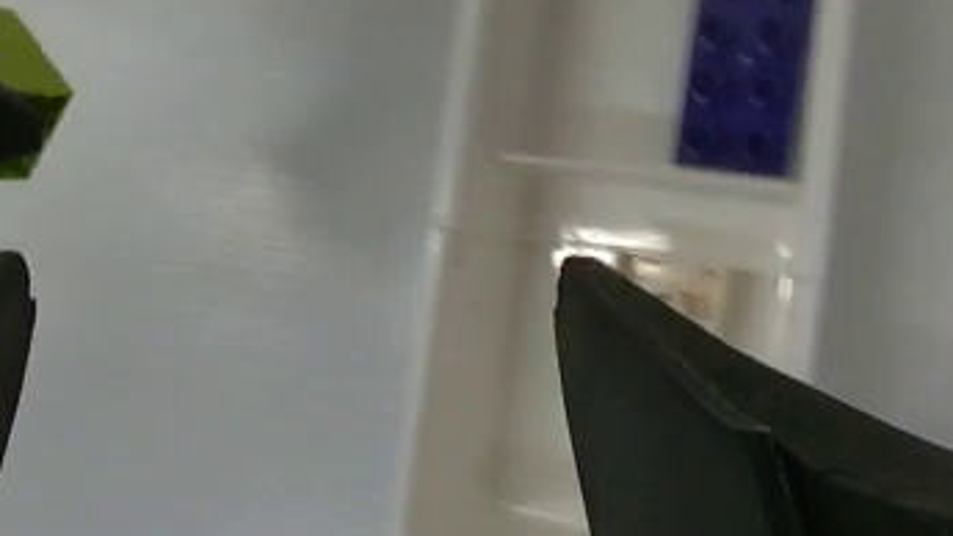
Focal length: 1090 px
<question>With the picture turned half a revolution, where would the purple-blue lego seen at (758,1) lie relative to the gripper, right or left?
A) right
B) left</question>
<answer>B)</answer>
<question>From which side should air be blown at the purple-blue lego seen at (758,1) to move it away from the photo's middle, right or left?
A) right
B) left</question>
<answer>B)</answer>
